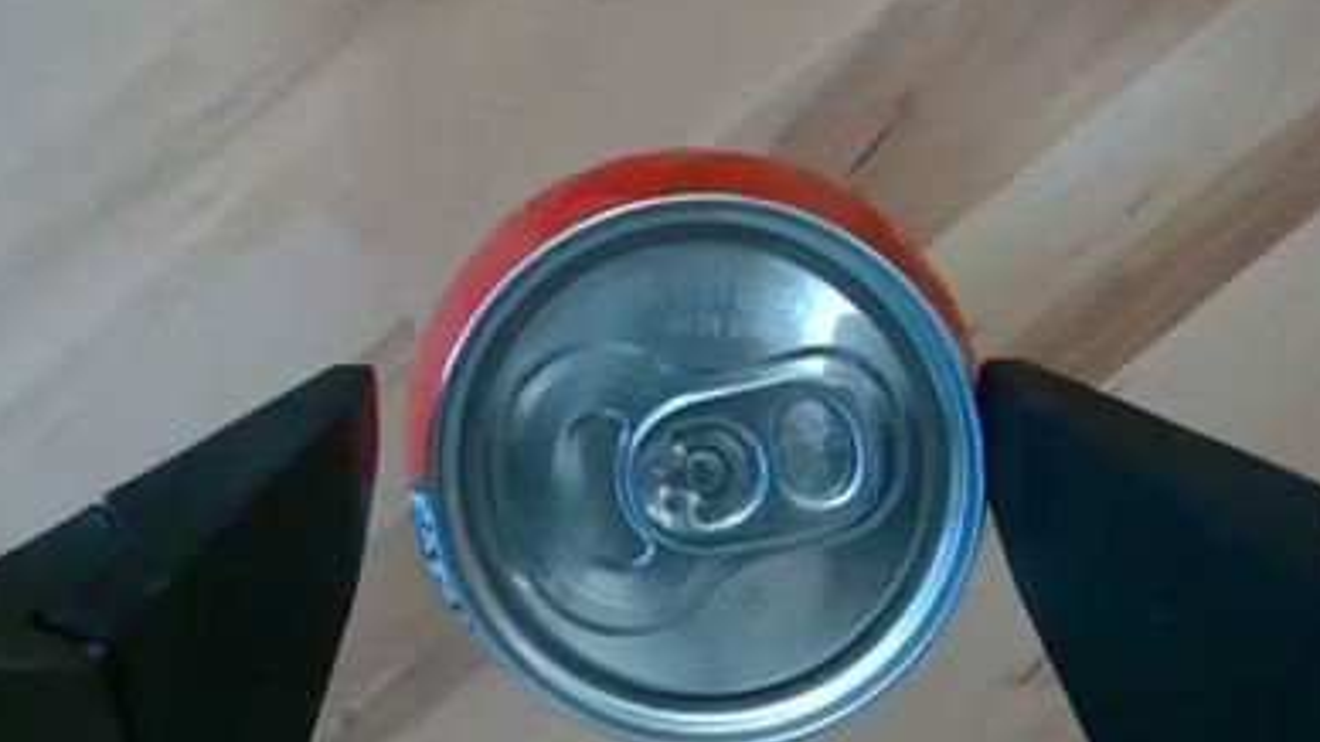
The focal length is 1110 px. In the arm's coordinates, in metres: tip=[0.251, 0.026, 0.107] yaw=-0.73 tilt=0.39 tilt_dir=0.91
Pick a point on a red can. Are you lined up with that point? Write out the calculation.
Red can: at (699, 450)
Spot straight below the gripper: (687, 416)
Gap right in the image ≈ 0.001 m
Gap up in the image ≈ -0.002 m
Image right, in the arm's axes = (cos(yaw), sin(yaw)) = (cos(-0.73), sin(-0.73)) = (0.745, -0.667)
Image up, in the arm's axes = (-sin(yaw), cos(yaw)) = (0.667, 0.745)
Move = gap right · image right + gap up · image up = 0.001 · (0.745, -0.667) + (-0.002) · (0.667, 0.745) = (-0.001, -0.002) m
New position = tip + move = (0.251, 0.026) + (-0.001, -0.002) = (0.250, 0.024) m
Length of the move = √((-0.001)² + (-0.002)²) = 0.002 m
Lined up (within 0.02 m)? 0.002 < 0.02, so yes
